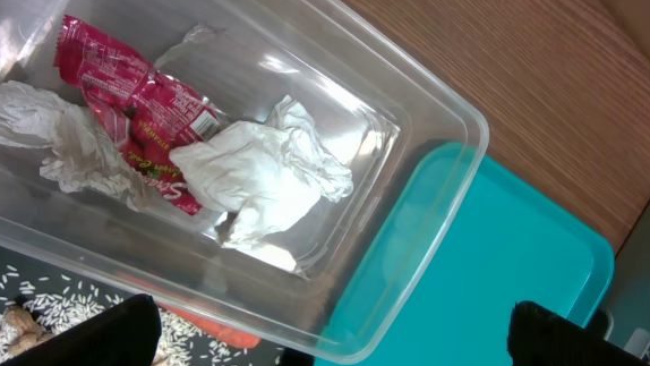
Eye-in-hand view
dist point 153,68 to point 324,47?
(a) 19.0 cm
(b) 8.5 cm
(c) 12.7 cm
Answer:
c
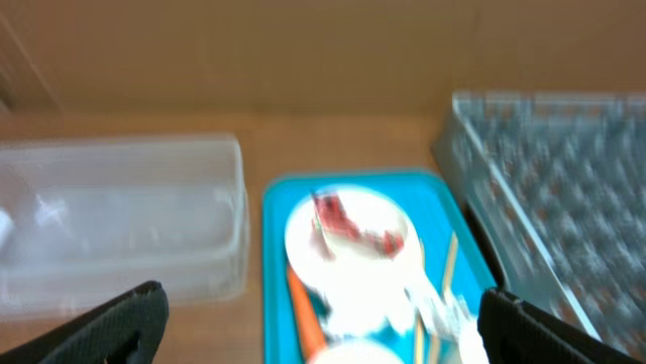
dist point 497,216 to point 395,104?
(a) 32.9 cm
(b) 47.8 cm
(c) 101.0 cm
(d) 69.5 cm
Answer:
a
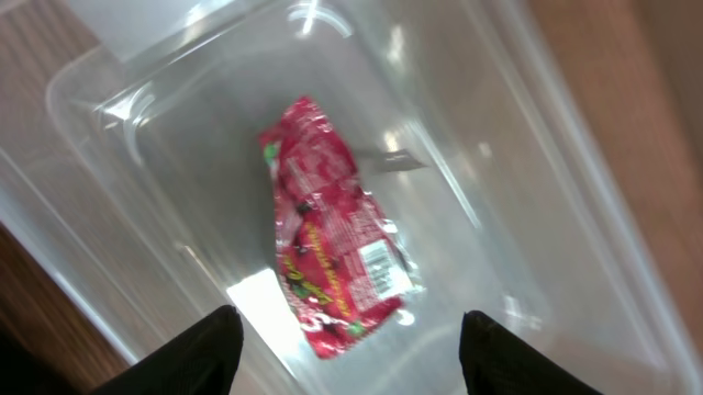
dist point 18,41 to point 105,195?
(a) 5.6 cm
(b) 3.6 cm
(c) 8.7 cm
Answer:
c
